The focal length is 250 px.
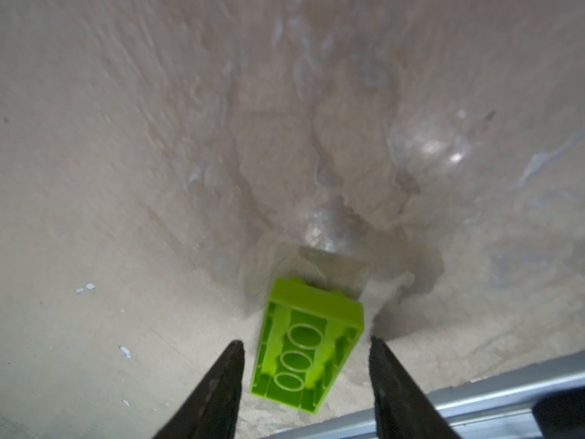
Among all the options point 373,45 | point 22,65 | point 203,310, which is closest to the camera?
point 373,45

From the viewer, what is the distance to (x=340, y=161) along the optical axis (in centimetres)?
6.6

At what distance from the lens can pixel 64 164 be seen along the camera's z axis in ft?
0.288

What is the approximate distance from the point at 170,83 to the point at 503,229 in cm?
9.7

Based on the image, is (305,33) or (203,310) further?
(203,310)

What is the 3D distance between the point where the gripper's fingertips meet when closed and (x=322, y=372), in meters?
0.012

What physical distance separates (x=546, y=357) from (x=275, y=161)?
0.117m

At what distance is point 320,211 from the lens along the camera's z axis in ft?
0.245

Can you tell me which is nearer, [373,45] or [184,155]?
[373,45]

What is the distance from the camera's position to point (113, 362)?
0.166m

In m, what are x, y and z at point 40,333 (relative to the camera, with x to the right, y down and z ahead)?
(-0.157, 0.067, 0.166)

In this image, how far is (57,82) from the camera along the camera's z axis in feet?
0.238

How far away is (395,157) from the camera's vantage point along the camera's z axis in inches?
2.43

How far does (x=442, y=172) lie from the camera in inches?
2.40

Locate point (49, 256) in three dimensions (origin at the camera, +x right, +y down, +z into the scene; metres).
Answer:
(-0.109, 0.015, 0.118)

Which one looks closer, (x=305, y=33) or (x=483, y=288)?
(x=305, y=33)

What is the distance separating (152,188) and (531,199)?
0.110 meters

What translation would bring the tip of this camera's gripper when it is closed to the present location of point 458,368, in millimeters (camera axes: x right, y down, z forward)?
(63, 8, 2)

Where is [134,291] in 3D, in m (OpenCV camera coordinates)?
(-0.072, 0.031, 0.118)

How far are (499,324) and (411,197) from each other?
58mm

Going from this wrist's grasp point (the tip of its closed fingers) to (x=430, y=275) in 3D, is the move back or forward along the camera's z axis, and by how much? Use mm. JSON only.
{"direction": "back", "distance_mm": 17}

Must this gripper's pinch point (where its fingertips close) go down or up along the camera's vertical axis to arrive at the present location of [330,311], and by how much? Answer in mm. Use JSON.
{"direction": "up", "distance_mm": 22}

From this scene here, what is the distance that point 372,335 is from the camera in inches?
3.86

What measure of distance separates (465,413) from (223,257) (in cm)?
13.3

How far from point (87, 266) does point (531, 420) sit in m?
0.206

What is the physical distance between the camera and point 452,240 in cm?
7.0

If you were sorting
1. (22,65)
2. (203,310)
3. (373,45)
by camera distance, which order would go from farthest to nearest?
(203,310) > (22,65) > (373,45)
